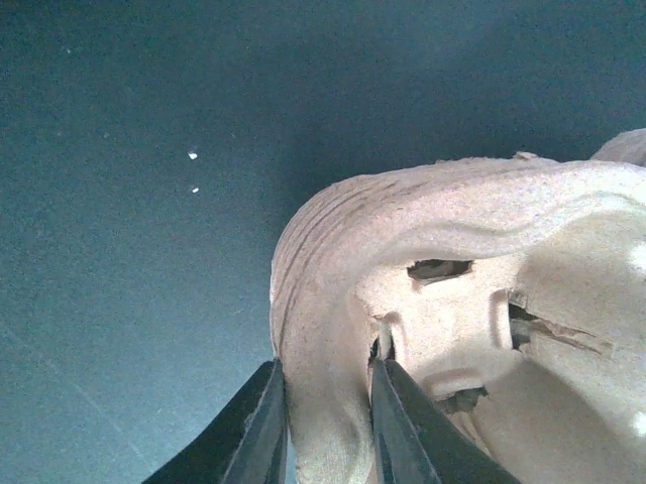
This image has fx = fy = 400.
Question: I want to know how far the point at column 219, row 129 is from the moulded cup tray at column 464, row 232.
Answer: ~113 millimeters

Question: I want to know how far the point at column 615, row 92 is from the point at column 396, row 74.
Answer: ~108 millimeters

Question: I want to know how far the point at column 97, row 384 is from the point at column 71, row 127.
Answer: ~112 millimeters

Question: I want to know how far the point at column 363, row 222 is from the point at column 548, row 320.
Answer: ~86 millimeters

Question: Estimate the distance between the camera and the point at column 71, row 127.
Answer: ~155 millimeters

